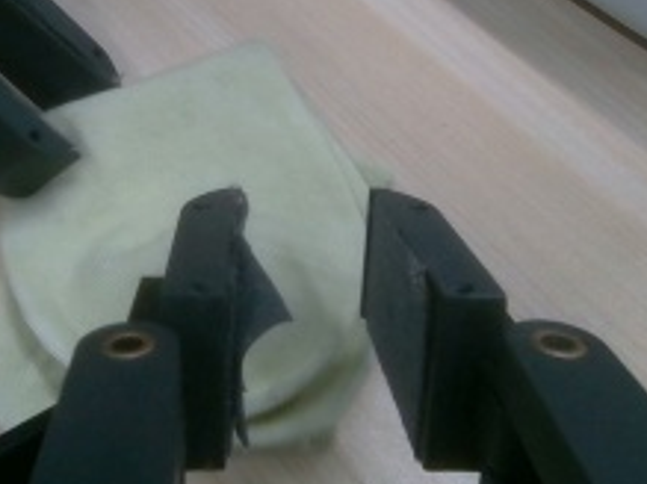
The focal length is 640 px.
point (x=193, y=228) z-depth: 0.08 m.
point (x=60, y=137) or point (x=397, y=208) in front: Point (x=397, y=208).
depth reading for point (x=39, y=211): 0.14 m.
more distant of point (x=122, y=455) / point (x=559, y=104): Point (x=559, y=104).
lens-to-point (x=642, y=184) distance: 0.18 m.
